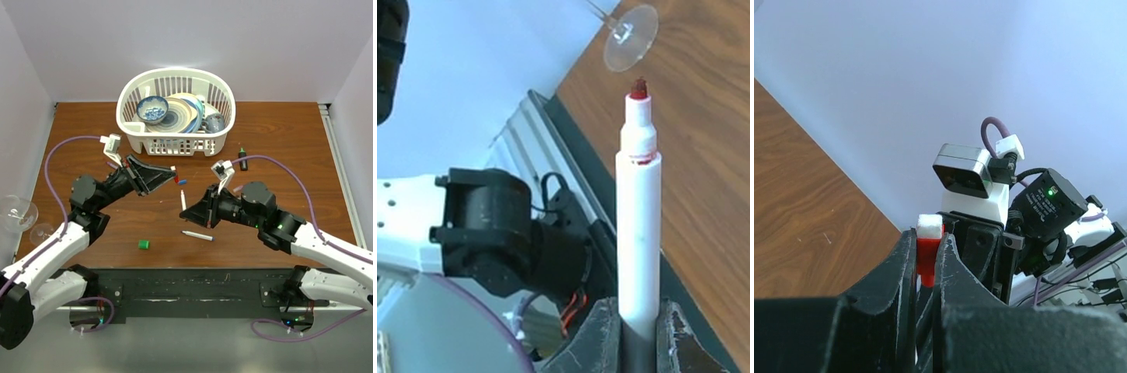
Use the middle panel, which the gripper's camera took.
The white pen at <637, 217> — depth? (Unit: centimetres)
11.3 cm
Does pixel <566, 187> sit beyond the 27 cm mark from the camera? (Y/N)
Y
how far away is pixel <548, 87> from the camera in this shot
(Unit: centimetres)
75.1 cm
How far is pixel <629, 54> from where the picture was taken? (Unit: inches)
24.0 in
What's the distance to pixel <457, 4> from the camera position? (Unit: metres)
0.663 m
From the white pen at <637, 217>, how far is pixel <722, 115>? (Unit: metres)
0.382 m
